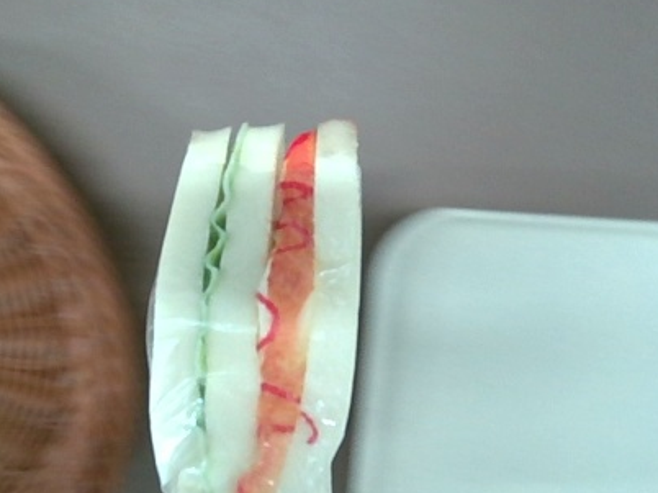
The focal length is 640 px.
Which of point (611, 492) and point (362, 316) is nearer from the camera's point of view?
point (362, 316)

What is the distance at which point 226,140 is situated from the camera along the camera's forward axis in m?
0.15

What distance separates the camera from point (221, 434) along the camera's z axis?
0.12m

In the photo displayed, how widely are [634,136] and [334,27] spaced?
143mm

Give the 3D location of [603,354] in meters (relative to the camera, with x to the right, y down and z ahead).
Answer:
(0.135, 0.054, 0.316)

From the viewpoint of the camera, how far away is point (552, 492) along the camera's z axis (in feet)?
1.08

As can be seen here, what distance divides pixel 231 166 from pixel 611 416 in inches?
10.47

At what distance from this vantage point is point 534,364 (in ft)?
1.04

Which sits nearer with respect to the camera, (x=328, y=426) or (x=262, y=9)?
(x=328, y=426)

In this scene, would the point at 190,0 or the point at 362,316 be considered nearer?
the point at 190,0

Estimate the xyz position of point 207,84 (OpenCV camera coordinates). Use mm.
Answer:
(-54, -71, 284)

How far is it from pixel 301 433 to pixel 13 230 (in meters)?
0.21

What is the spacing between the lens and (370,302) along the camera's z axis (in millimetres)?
306

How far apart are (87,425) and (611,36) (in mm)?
286

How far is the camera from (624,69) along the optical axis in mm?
293

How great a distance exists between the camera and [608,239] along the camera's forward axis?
1.003 feet

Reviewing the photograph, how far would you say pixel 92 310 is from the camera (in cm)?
24.2
